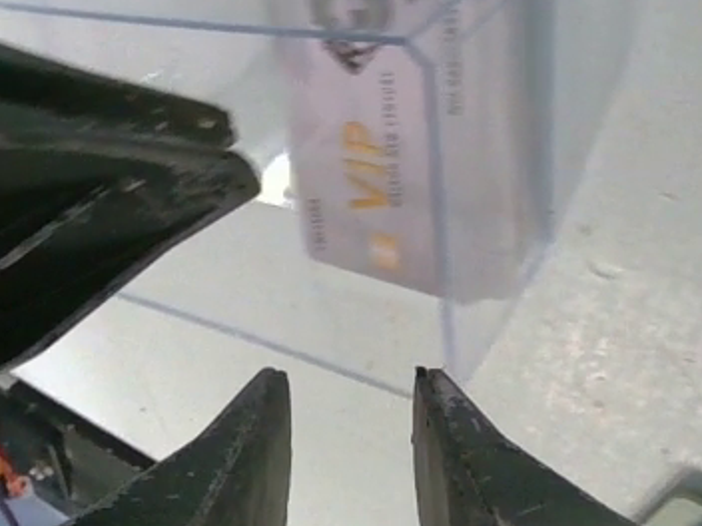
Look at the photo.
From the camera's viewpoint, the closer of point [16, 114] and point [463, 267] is point [16, 114].
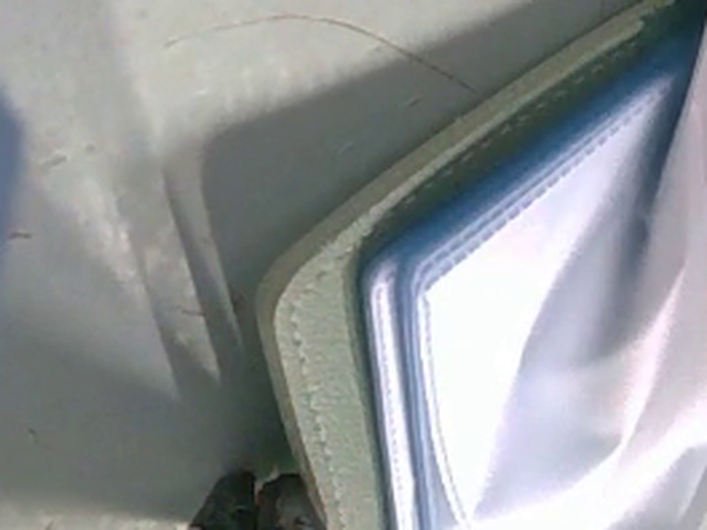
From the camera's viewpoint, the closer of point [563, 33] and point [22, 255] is point [22, 255].
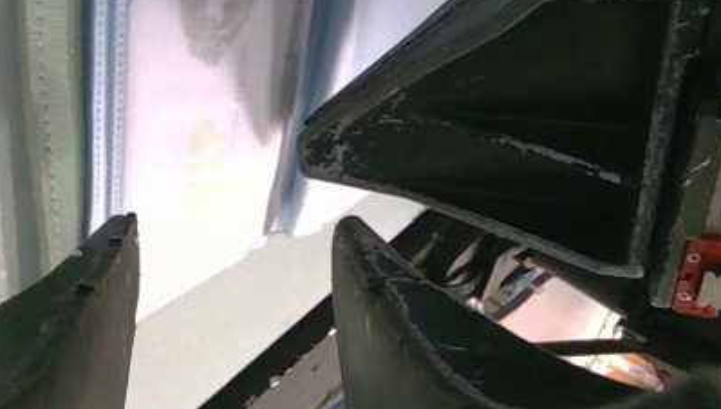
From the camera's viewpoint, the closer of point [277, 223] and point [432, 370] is point [432, 370].
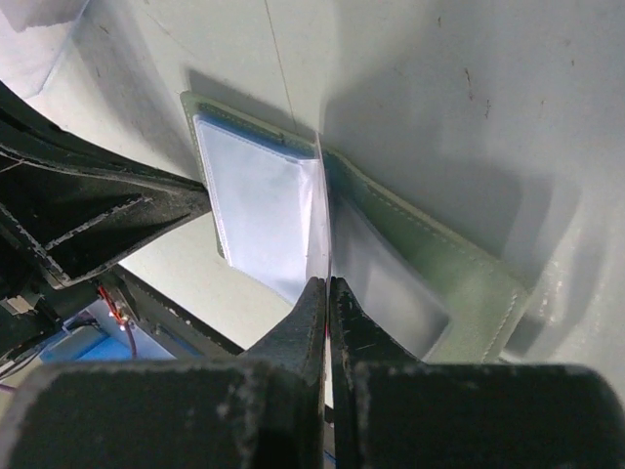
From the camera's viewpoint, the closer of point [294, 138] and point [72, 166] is point [294, 138].
